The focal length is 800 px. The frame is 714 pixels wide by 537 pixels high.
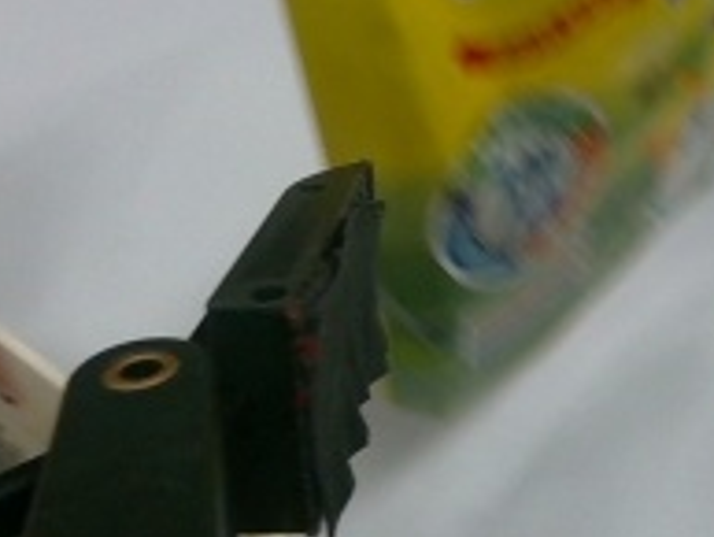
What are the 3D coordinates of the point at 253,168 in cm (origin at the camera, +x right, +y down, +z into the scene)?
(-3.9, -4.0, 32.5)

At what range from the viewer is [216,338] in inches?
2.99

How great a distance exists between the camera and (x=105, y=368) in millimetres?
74

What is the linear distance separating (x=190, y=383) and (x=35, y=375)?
158 millimetres

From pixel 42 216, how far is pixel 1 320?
0.149 feet

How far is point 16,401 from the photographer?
0.225 meters

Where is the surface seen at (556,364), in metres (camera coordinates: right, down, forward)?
(0.066, 0.032, 0.260)

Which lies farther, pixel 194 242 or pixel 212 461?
pixel 194 242

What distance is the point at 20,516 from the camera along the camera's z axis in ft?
0.238

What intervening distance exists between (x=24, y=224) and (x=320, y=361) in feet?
0.869

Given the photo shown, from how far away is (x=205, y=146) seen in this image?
0.334 m

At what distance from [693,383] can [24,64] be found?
0.311 meters

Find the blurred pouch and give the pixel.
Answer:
[556, 20]

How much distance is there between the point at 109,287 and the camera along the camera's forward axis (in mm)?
293

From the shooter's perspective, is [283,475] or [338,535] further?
[338,535]

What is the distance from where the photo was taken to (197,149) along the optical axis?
0.334m

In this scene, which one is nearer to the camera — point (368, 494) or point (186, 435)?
point (186, 435)

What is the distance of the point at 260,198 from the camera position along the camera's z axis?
315 mm
